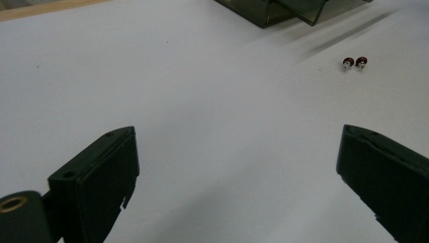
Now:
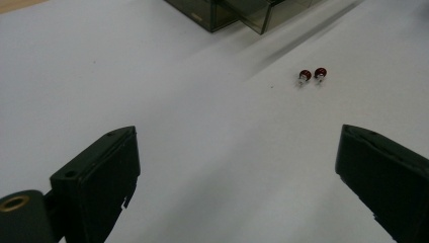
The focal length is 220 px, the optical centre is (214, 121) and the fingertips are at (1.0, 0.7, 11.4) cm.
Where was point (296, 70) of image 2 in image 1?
[340, 58]
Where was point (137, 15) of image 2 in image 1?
[196, 12]
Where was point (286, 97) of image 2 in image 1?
[333, 78]
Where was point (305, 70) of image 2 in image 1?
[348, 57]
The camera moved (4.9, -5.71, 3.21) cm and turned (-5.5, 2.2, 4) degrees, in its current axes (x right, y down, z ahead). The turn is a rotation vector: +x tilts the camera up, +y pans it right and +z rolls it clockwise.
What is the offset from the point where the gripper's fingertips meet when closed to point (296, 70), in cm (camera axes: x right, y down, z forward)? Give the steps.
In image 1: (340, 58)
Lens distortion: small
Corrected for the turn = (340, 58) rotated by (5.5, -2.2, -4) degrees = (328, 27)
Shift in y = 27 - 70 = -43 px
Pixels from centre = 27 - 121 = -94 px
Depth = (focal length · move down - pixels from centre · move ahead) / shift = (220 · (-5.71) - (-94) · 3.21) / (-43) = (-1256.2 - (-301.74)) / (-43) = -954.46 / (-43) = 22.2 cm
Right of the camera = (x - centre x) · depth / focal length = (296 - 214) · 22.2 / 220 = 8.3 cm
Down from the camera = (y - centre y) · depth / focal length = (70 - 121) · 22.2 / 220 = -5.1 cm
From the fingertips = (right, down, depth) - fingertips = (8.3, -5.1, 22.2) - (1.0, 0.7, 11.4) = (7.3, -5.8, 10.8) cm
Between the fingers? no
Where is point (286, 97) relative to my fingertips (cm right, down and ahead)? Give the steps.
In image 1: (333, 78)
Lens distortion: small
Corrected for the turn = (333, 78) rotated by (5.5, -2.2, -4) degrees = (321, 49)
Shift in y = 49 - 97 = -48 px
Pixels from centre = 49 - 121 = -72 px
Depth = (focal length · move down - pixels from centre · move ahead) / shift = (220 · (-5.71) - (-72) · 3.21) / (-48) = (-1256.2 - (-231.12)) / (-48) = -1025.08 / (-48) = 21.4 cm
Right of the camera = (x - centre x) · depth / focal length = (286 - 214) · 21.4 / 220 = 7.0 cm
Down from the camera = (y - centre y) · depth / focal length = (97 - 121) · 21.4 / 220 = -2.3 cm
From the fingertips = (right, down, depth) - fingertips = (7.0, -2.3, 21.4) - (1.0, 0.7, 11.4) = (6.0, -3.0, 10.0) cm
Between the fingers? no
